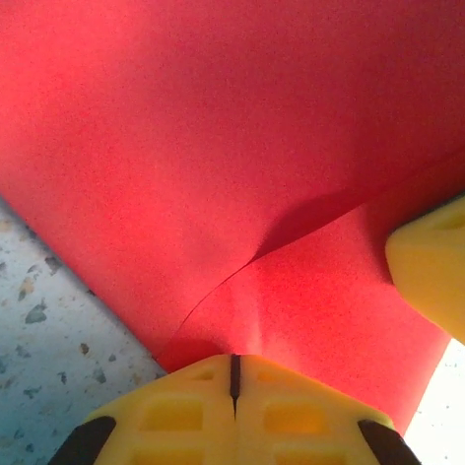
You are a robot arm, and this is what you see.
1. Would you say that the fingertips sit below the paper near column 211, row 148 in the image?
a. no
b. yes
b
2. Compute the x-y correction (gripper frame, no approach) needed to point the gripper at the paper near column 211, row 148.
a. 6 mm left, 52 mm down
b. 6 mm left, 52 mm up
b
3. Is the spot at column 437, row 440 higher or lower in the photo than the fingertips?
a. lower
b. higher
a
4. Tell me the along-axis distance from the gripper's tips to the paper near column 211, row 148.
14 mm.
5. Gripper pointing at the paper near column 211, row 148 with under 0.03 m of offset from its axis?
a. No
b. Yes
a
